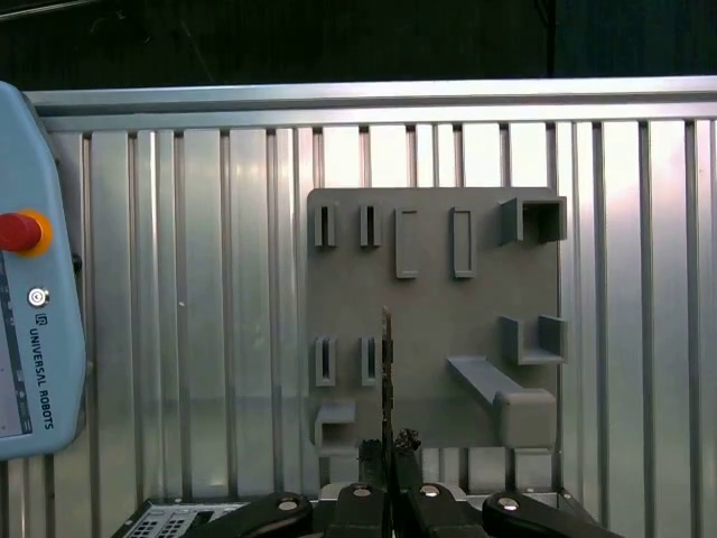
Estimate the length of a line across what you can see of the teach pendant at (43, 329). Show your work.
Actual span ~ 25.5 cm
Endpoints: (43, 130), (43, 454)
Span in the image = 454 - 130 = 324 px
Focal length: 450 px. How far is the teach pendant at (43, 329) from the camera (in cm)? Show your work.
Distance from the camera = focal length * actual span / span in the image = 450 * 25.5 / 324 = 35.4 cm
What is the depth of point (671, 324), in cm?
37.3
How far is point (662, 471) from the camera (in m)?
0.374
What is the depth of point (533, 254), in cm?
37.0
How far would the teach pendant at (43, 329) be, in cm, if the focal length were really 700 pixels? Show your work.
Distance from the camera = focal length * actual span / span in the image = 700 * 25.5 / 324 = 55.1 cm
